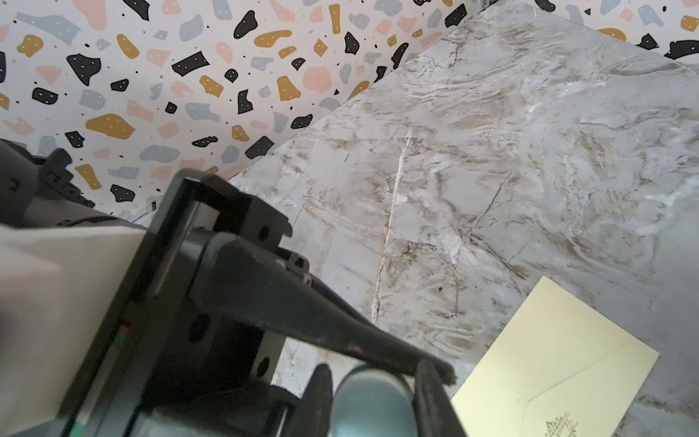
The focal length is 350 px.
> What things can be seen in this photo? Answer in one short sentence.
A black gripper, a pale green-blue rounded object, a pale yellow envelope, a grey marbled surface and a speckled patterned backdrop are in view.
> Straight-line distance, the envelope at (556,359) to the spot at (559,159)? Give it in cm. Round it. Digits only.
24
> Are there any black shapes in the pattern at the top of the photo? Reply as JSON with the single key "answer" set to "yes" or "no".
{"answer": "yes"}
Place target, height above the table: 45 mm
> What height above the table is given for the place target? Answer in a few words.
45 mm
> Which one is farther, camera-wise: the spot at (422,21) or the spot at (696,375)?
spot at (422,21)
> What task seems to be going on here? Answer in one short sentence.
The gripper seems to be picking up or putting down a rounded, pale green-blue object.
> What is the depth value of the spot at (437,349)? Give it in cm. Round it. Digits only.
38
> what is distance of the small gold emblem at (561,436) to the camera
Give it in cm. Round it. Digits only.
30
